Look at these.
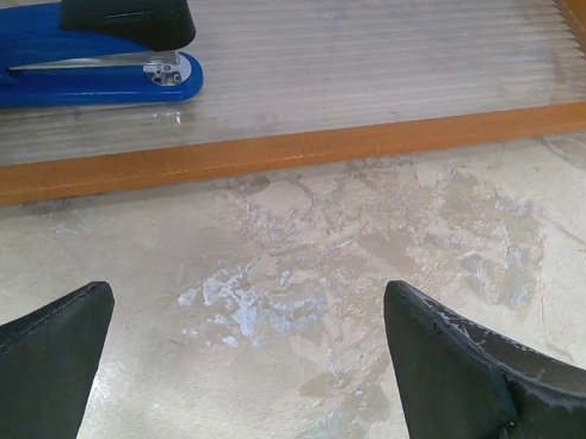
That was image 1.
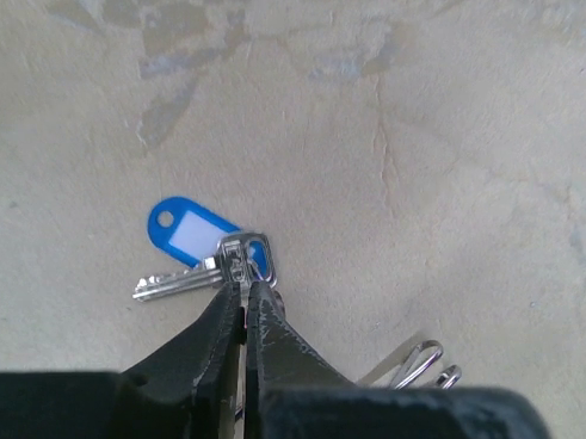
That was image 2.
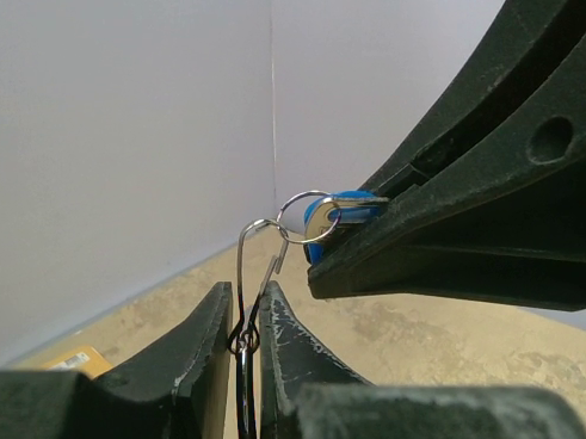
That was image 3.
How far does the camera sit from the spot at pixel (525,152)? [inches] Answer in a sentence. The spot at pixel (525,152) sits 4 inches from the camera.
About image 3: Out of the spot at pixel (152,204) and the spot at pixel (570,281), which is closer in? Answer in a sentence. Between the spot at pixel (152,204) and the spot at pixel (570,281), the one more in the foreground is the spot at pixel (570,281).
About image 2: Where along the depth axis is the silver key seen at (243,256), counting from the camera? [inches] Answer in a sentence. The estimated depth of the silver key seen at (243,256) from the camera is 7 inches.
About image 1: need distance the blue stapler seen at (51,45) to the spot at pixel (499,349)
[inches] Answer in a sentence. As the crow flies, the blue stapler seen at (51,45) to the spot at pixel (499,349) is 10 inches.
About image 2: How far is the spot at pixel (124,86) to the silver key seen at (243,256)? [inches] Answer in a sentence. A string stretched from the spot at pixel (124,86) to the silver key seen at (243,256) would measure 3 inches.
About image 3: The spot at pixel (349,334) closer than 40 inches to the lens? Yes
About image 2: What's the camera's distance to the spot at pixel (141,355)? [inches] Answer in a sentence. Measured from the camera, the spot at pixel (141,355) is 7 inches away.
